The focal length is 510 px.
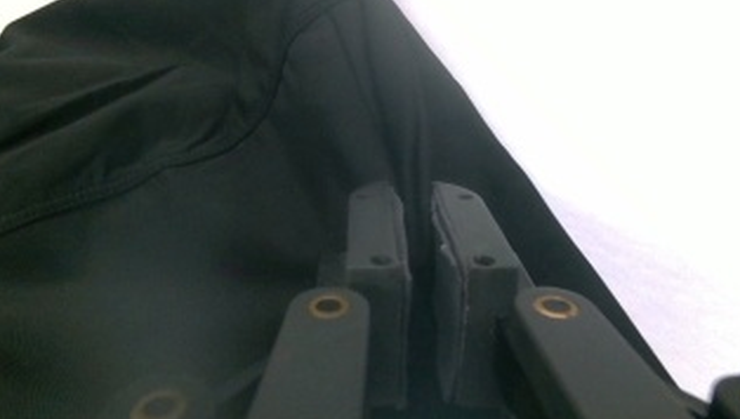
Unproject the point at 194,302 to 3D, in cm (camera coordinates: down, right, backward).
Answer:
(2.8, -5.2, -15.2)

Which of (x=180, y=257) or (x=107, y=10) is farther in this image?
(x=107, y=10)

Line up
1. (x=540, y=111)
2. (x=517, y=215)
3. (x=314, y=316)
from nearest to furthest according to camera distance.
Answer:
1. (x=314, y=316)
2. (x=517, y=215)
3. (x=540, y=111)

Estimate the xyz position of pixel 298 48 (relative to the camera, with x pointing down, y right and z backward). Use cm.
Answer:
(-5.7, -2.5, -17.8)

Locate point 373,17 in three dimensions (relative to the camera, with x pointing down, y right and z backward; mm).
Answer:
(-68, 1, -178)

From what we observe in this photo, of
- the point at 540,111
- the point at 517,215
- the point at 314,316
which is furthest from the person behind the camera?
the point at 540,111

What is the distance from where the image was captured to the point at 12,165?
18.1 cm

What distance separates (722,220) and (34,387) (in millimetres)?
203

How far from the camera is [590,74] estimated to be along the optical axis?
0.590 feet

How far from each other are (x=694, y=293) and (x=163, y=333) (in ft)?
0.487

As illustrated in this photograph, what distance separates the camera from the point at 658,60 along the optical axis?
17.8 cm

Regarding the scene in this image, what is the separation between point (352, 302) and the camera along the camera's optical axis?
7.1cm

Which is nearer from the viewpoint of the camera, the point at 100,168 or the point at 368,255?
the point at 368,255

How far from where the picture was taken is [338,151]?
16.2cm

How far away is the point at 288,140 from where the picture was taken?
173 mm

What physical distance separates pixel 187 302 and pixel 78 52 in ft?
0.431

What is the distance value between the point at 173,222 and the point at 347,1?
9.8 cm

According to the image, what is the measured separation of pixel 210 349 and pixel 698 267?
0.137 metres

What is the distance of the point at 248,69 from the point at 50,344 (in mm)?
111

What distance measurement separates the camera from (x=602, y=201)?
15.8cm

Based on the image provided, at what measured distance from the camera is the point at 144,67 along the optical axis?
0.656 ft

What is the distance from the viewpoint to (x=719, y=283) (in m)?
0.141

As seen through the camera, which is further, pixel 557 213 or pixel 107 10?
pixel 107 10
